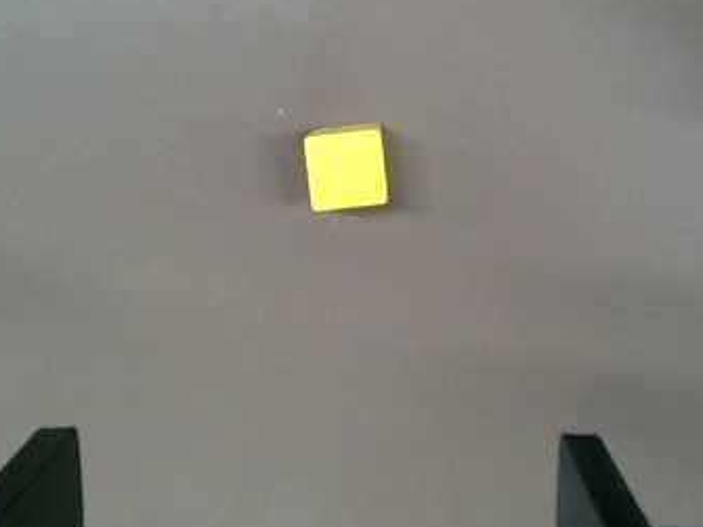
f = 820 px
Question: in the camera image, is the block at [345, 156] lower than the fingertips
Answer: no

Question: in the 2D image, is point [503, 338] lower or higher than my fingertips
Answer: higher

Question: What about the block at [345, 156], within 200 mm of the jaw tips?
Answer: no

